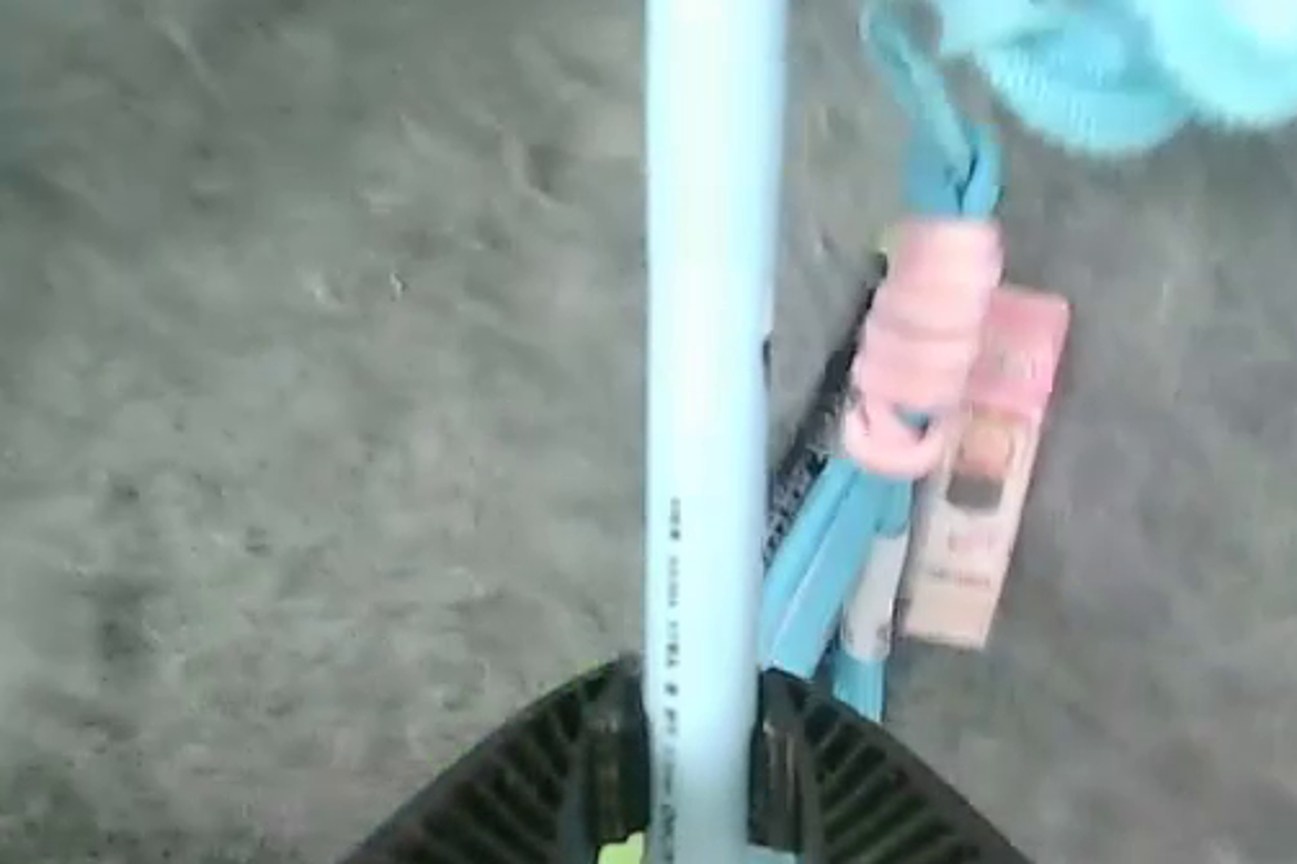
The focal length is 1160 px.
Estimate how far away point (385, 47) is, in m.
0.18
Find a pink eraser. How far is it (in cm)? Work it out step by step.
Position in the image: (973, 501)
Endpoints: (937, 640), (1024, 290)
Span in pixels = sqrt((1024 - 937)**2 + (640 - 290)**2) = 361 px
Real span ~ 6.1 cm
Distance = focal length * real span / span in pixels = 1160 * 6.1 / 361 = 19.6 cm
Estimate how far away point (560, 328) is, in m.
0.20
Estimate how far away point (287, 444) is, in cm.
19.4
